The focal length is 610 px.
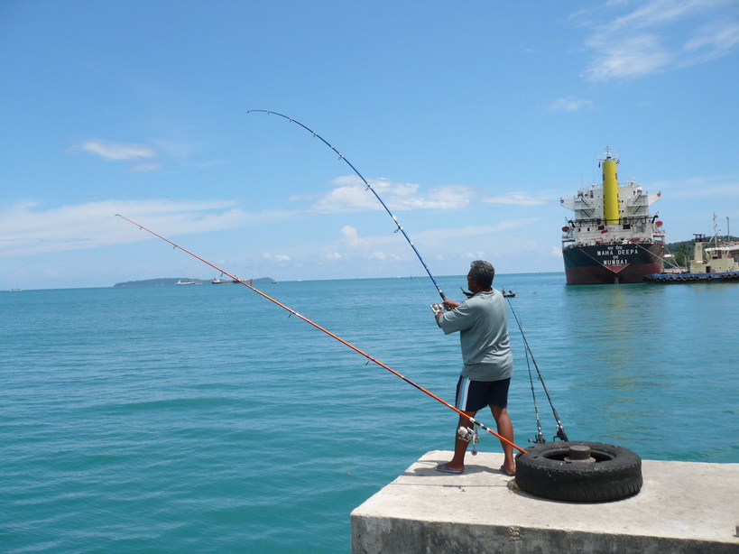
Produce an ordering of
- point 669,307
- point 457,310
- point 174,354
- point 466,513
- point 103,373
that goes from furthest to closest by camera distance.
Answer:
point 669,307 → point 174,354 → point 103,373 → point 457,310 → point 466,513

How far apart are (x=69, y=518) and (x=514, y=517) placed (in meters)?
6.04

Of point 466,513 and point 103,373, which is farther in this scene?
point 103,373

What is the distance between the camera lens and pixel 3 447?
11.1 m

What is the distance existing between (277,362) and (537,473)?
17.0 m

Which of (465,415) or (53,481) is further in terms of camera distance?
(53,481)

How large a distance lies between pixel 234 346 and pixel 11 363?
8607mm

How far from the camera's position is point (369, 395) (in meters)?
14.0

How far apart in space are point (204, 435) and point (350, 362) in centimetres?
903

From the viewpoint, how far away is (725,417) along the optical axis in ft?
34.6

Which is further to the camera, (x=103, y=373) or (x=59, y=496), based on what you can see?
(x=103, y=373)

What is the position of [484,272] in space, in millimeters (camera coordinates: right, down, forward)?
(976, -42, 5180)

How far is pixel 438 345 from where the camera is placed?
23953 mm

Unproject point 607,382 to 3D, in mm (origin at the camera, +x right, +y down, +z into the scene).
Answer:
(5640, 2489, 14508)

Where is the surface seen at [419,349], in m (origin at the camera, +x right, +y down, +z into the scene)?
(1.84, 2.69, 22.69)

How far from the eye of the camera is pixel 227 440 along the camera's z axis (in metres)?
10.7

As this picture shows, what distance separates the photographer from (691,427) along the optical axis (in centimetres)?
999

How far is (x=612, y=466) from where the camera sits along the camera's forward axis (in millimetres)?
4324

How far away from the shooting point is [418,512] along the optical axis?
419cm

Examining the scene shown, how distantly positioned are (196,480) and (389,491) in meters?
4.88

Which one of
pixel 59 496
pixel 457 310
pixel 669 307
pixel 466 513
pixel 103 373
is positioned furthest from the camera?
pixel 669 307

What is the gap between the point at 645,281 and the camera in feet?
218

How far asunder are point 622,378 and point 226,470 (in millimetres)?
10134
